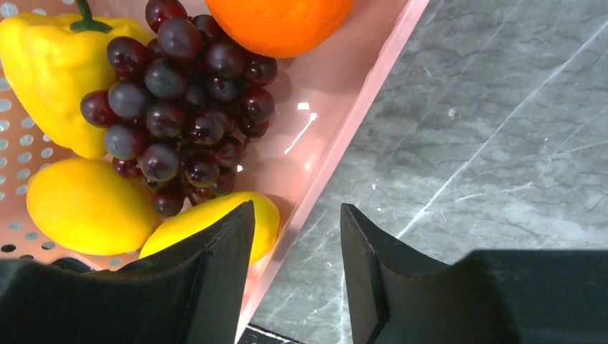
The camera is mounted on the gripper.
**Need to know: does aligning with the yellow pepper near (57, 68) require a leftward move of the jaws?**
Yes

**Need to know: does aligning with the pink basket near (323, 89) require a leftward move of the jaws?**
No

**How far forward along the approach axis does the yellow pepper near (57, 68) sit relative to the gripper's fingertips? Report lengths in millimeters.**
61

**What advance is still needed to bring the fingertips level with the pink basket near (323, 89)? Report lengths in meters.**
0.09

